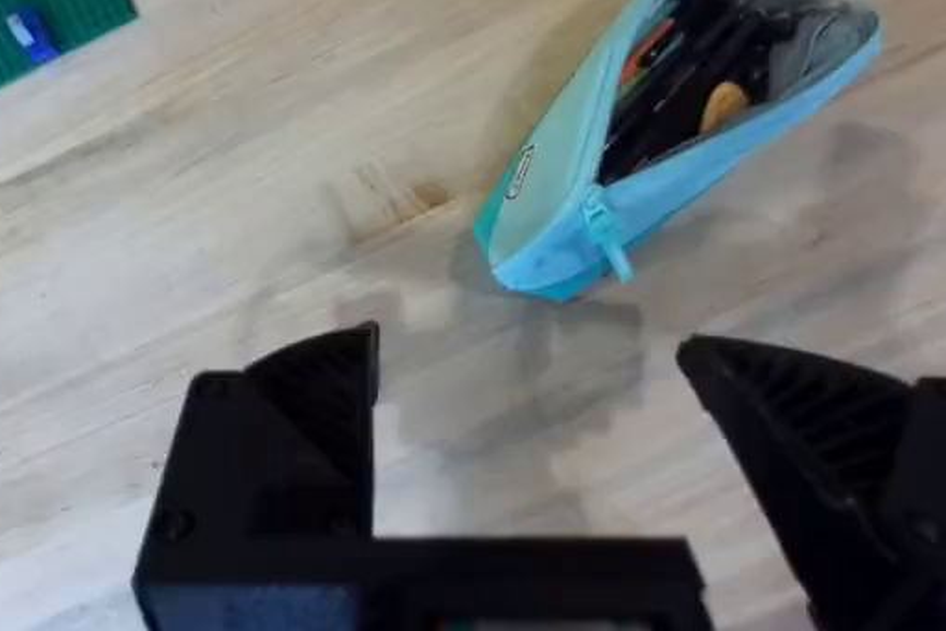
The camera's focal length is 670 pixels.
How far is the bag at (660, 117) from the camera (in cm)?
35.5
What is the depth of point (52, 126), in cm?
44.5
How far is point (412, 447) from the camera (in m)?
0.43
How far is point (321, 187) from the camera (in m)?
0.43
